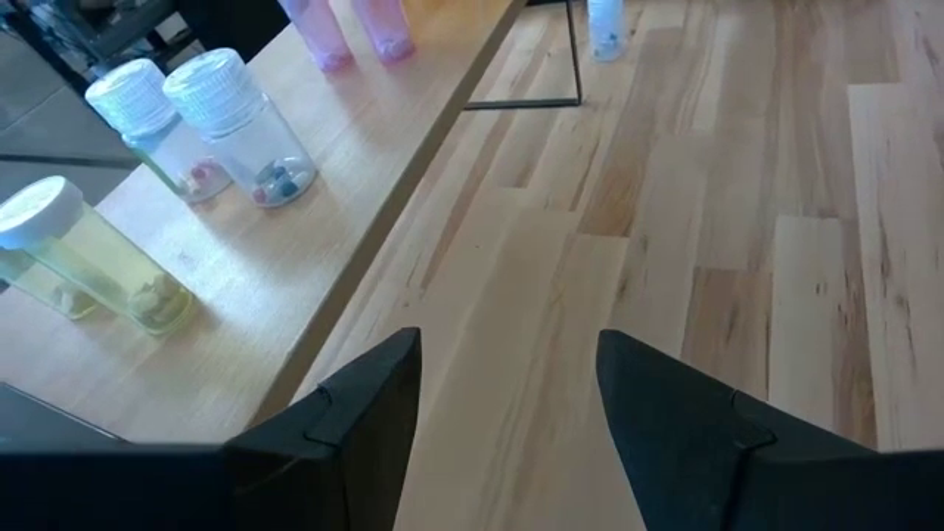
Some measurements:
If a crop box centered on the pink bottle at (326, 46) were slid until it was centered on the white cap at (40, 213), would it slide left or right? Left
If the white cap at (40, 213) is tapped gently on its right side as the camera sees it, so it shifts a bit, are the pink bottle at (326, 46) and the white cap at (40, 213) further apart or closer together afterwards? Further apart
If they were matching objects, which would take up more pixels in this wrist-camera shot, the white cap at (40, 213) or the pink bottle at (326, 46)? The white cap
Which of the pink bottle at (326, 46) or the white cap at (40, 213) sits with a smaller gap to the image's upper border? The pink bottle
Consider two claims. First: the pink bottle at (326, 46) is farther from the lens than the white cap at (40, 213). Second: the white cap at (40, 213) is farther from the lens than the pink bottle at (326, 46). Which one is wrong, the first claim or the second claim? The second claim
